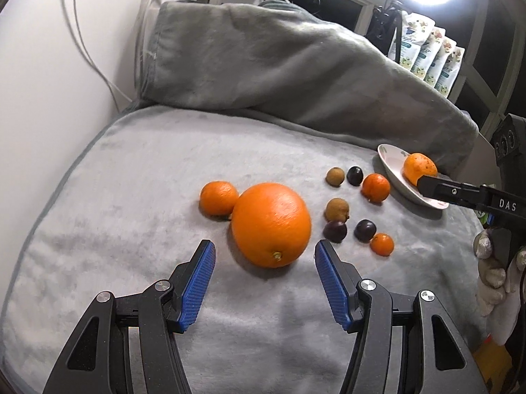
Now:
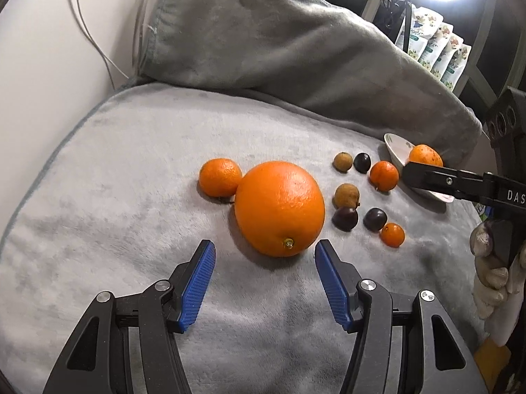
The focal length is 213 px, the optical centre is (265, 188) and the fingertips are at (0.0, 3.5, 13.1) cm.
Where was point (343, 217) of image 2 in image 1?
[333, 229]
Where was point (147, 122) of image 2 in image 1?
[152, 145]
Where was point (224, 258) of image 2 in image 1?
[222, 269]
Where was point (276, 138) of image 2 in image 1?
[272, 157]
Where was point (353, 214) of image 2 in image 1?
[342, 227]
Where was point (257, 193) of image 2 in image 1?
[249, 213]
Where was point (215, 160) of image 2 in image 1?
[214, 183]
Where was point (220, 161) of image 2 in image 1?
[218, 184]
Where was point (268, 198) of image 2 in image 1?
[258, 218]
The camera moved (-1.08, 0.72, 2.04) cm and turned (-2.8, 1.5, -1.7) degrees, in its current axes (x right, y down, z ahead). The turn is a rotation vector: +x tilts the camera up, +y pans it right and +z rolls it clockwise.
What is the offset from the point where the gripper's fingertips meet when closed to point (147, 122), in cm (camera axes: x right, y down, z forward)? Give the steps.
Match in image 1: (152, 145)
Lens distortion: too large to triangulate
Depth by eye ≈ 21.8 cm
Right of the camera ≈ -14.1 cm
Down from the camera ≈ -8.0 cm
From the fingertips = (right, down, depth) - fingertips = (-14.1, -8.0, 21.8) - (0.0, 3.5, 13.1) = (-14.1, -11.5, 8.7) cm
If I closed now, would that point be between the fingertips? no
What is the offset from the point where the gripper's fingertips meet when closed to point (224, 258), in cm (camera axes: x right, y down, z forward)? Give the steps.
Match in image 1: (222, 269)
Lens distortion: small
Corrected for the turn = (222, 269) rotated by (2.8, -1.5, 1.7) degrees = (215, 256)
Shift in x = 215 - 224 = -9 px, too small to triangulate
Depth by eye ≈ 13.7 cm
Right of the camera ≈ -2.8 cm
Down from the camera ≈ 4.7 cm
From the fingertips = (right, down, depth) - fingertips = (-2.8, 4.7, 13.7) - (0.0, 3.5, 13.1) = (-2.8, 1.2, 0.6) cm
If I closed now, would that point be between the fingertips? maybe
